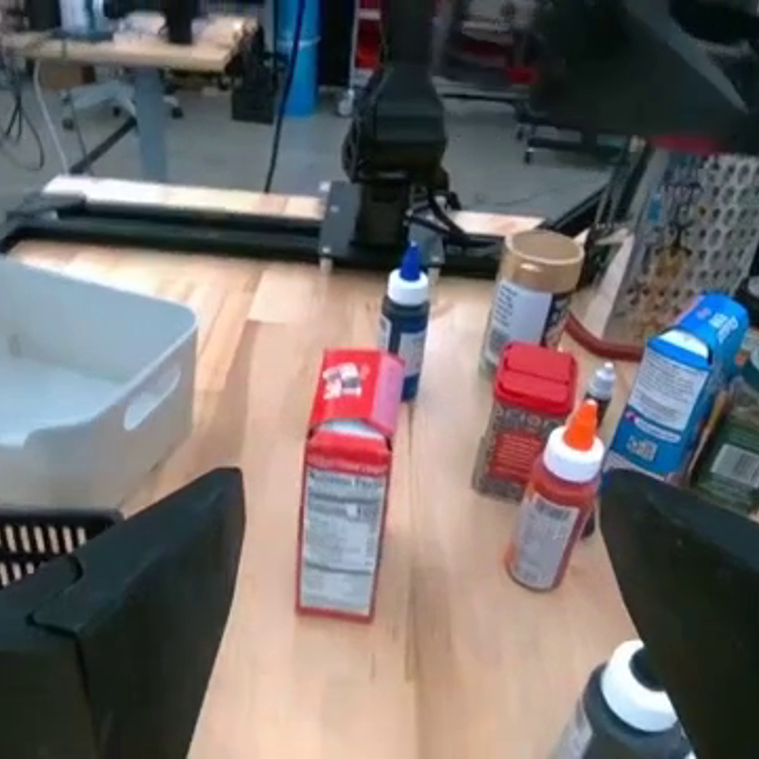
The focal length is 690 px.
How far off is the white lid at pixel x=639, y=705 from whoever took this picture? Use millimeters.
235

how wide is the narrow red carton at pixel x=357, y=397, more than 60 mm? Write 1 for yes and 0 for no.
0

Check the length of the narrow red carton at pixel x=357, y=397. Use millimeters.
136

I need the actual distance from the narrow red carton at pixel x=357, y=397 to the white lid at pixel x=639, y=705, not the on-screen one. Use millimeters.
160

